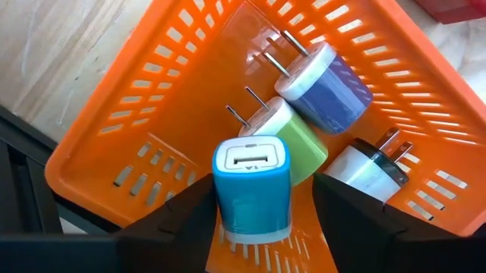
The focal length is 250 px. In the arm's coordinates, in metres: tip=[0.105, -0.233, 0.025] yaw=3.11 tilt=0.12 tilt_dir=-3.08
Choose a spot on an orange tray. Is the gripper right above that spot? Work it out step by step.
Orange tray: at (152, 98)
Spot straight below the gripper: (267, 181)
Offset right in the image ≈ -0.048 m
Offset up in the image ≈ 0.036 m
Image right, in the arm's axes = (cos(yaw), sin(yaw)) = (cos(3.11), sin(3.11)) = (-1.000, 0.032)
Image up, in the arm's axes = (-sin(yaw), cos(yaw)) = (-0.032, -1.000)
Move = offset right * image right + offset up * image up = -0.048 * (-1.000, 0.032) + 0.036 * (-0.032, -1.000) = (0.047, -0.038) m
Goal = tip + move = (0.105, -0.233) + (0.047, -0.038) = (0.152, -0.271) m
Length of the move = sqrt(0.047^2 + (-0.038)^2) = 0.060 m
Lined up (within 0.02 m)? 0.060 >= 0.02, so no
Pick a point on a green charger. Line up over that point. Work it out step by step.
Green charger: at (292, 136)
Spot straight below the gripper: (267, 181)
Offset right in the image ≈ 0.010 m
Offset up in the image ≈ 0.021 m
Image right, in the arm's axes = (cos(yaw), sin(yaw)) = (cos(3.11), sin(3.11)) = (-1.000, 0.032)
Image up, in the arm's axes = (-sin(yaw), cos(yaw)) = (-0.032, -1.000)
Move = offset right * image right + offset up * image up = 0.010 * (-1.000, 0.032) + 0.021 * (-0.032, -1.000) = (-0.011, -0.021) m
Goal = tip + move = (0.105, -0.233) + (-0.011, -0.021) = (0.094, -0.254) m
Length of the move = sqrt((-0.011)^2 + (-0.021)^2) = 0.024 m
Lined up already (within 0.02 m)? 0.024 >= 0.02, so no
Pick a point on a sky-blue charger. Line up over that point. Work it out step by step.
Sky-blue charger: at (252, 186)
Spot straight below the gripper: (267, 181)
Offset right in the image ≈ -0.010 m
Offset up in the image ≈ 0.014 m (as if seen from straight overhead; perspective puts the point's pixel below the landing spot)
Image right, in the arm's axes = (cos(yaw), sin(yaw)) = (cos(3.11), sin(3.11)) = (-1.000, 0.032)
Image up, in the arm's axes = (-sin(yaw), cos(yaw)) = (-0.032, -1.000)
Move = offset right * image right + offset up * image up = -0.010 * (-1.000, 0.032) + 0.014 * (-0.032, -1.000) = (0.010, -0.014) m
Goal = tip + move = (0.105, -0.233) + (0.010, -0.014) = (0.115, -0.247) m
Length of the move = sqrt(0.010^2 + (-0.014)^2) = 0.017 m
Lined up already (within 0.02 m)? 0.017 < 0.02, so yes
